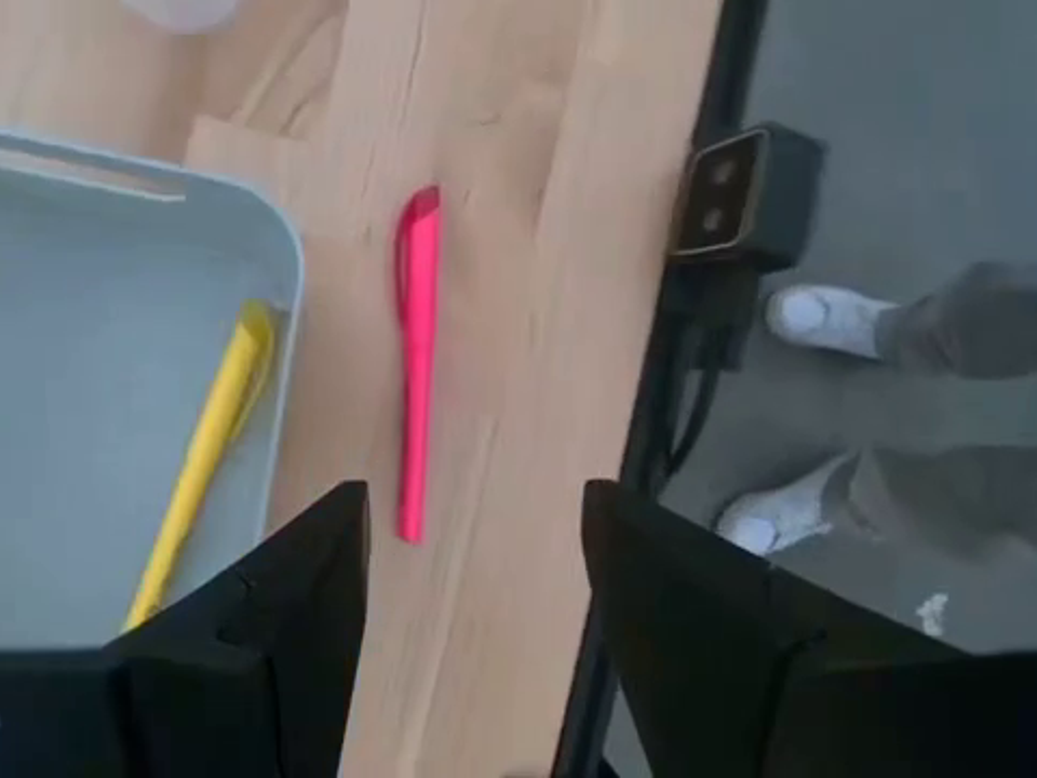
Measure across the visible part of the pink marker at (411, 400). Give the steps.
Actual span: about 13.9 cm
Edges: (406, 541), (420, 191)
Apparent span = sqrt((420 - 406)^2 + (541 - 191)^2) = 350 px
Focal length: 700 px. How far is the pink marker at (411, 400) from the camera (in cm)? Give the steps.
Depth = focal length * actual span / apparent span = 700 * 13.9 / 350 = 27.8 cm
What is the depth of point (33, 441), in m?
0.257
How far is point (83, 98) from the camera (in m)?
0.257
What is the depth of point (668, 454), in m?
0.300
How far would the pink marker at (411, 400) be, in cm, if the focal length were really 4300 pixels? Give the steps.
Depth = focal length * actual span / apparent span = 4300 * 13.9 / 350 = 170.8 cm
